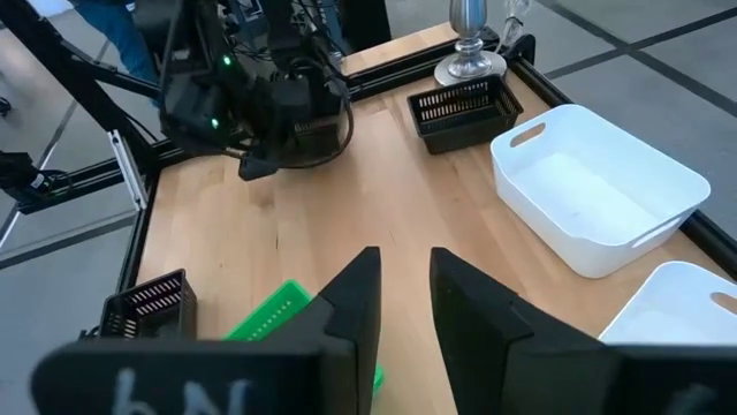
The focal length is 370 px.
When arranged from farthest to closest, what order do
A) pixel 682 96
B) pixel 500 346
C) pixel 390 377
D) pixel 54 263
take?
pixel 54 263
pixel 682 96
pixel 390 377
pixel 500 346

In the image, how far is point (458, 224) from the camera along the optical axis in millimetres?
498

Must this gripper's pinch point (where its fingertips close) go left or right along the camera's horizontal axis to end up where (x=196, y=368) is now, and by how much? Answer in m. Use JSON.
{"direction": "left", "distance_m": 0.026}

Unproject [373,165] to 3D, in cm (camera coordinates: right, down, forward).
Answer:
(0.8, -6.9, 62.5)

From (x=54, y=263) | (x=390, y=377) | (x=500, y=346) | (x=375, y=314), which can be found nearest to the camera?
(x=500, y=346)

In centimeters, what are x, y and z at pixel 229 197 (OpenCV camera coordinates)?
(-24.9, -1.7, 66.9)

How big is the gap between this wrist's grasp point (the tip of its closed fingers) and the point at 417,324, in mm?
335

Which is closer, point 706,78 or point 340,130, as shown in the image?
point 340,130

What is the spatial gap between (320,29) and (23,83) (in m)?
4.83

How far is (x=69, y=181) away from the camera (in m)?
0.87

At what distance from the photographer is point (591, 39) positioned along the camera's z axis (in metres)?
2.03

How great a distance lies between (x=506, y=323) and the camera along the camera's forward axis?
6.5 centimetres

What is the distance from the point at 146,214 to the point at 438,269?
30.56 inches

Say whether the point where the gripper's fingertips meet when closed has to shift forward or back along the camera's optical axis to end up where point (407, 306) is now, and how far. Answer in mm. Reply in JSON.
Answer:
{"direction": "forward", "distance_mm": 330}

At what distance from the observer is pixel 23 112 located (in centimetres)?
337.6

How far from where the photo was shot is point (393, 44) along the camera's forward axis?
900mm

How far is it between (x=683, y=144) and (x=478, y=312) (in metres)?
1.83

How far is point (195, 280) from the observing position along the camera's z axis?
555 millimetres

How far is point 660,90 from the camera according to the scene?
64.98 inches

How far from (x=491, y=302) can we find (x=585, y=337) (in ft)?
0.06

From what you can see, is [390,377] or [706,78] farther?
[706,78]

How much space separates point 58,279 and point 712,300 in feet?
8.28

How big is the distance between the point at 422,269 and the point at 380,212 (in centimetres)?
11.6

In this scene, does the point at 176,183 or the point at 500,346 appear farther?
the point at 176,183

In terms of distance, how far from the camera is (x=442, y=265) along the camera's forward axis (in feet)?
0.31

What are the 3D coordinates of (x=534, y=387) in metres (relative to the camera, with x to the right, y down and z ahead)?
(0.024, 0.026, 0.053)

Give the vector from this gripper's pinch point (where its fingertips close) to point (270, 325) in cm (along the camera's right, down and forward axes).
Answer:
(-12.4, 11.8, 32.2)
